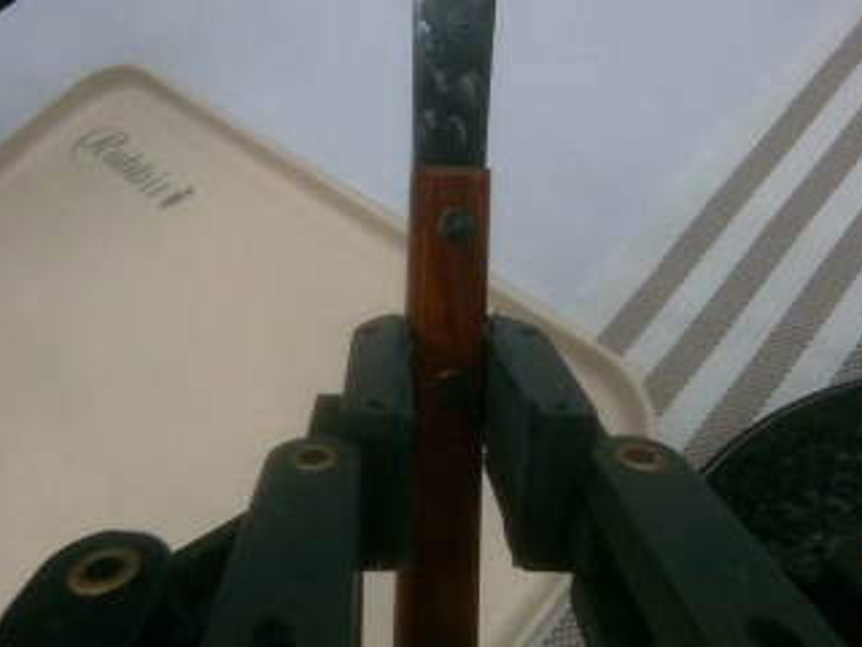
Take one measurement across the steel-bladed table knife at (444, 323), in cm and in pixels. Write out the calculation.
Real span ~ 1.1 cm
Edges: (407, 322), (482, 324)
Span in pixels = sqrt((482 - 407)**2 + (324 - 322)**2) = 75 px
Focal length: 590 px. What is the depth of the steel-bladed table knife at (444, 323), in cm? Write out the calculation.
Depth = focal length * real span / span in pixels = 590 * 1.1 / 75 = 8.7 cm
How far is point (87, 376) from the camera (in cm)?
25.6
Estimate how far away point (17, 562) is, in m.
0.221
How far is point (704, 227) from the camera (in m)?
0.230
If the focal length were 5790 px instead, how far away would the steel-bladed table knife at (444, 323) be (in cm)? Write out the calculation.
Depth = focal length * real span / span in pixels = 5790 * 1.1 / 75 = 84.9 cm
